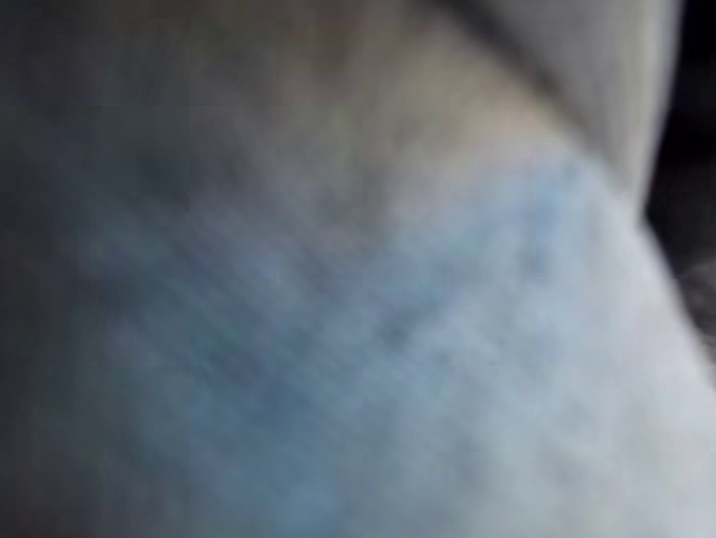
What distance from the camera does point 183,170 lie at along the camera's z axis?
0.061 metres

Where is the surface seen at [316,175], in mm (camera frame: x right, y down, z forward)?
(-6, -14, 65)

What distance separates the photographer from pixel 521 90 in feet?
0.206

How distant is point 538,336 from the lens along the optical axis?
67mm

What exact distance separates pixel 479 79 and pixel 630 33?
32mm

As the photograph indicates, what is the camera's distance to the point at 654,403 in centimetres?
6.3

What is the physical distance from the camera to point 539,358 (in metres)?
0.066

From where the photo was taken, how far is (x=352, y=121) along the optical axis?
0.223 ft

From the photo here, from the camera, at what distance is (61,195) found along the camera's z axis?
59mm

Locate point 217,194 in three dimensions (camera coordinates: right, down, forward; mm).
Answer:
(-20, -11, 62)

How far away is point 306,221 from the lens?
0.209 feet

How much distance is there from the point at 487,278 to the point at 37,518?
6.8cm

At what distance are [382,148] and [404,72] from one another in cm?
1.2

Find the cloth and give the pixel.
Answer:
(378, 339)
